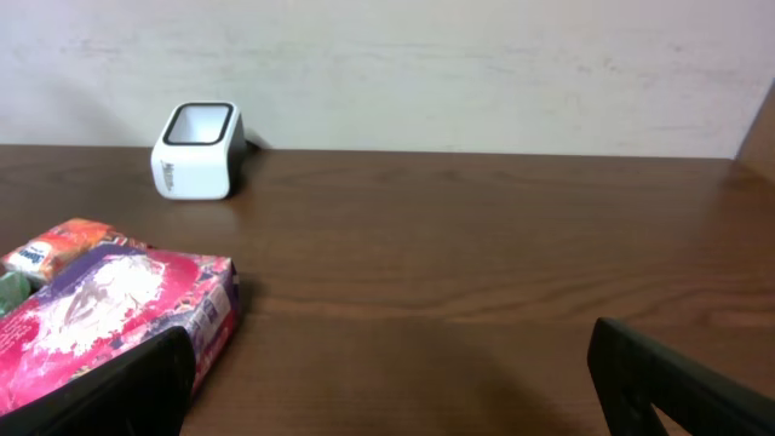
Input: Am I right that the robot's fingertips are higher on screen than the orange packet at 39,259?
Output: no
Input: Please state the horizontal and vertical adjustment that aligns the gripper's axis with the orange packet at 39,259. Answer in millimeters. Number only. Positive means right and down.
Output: (-288, 96)
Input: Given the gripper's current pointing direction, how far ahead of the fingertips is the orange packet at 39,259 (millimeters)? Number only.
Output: 206
